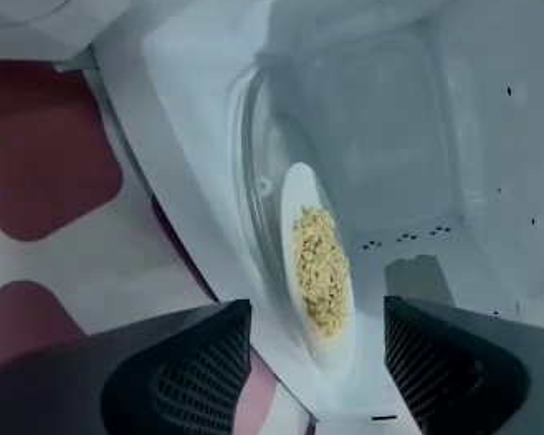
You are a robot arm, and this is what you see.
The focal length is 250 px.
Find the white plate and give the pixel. (296, 200)
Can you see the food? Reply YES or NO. YES
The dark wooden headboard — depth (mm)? Not found
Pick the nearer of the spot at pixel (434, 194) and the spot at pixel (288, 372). The spot at pixel (288, 372)
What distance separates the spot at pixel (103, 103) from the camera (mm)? 108 millimeters
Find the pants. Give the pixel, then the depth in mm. No pants in view
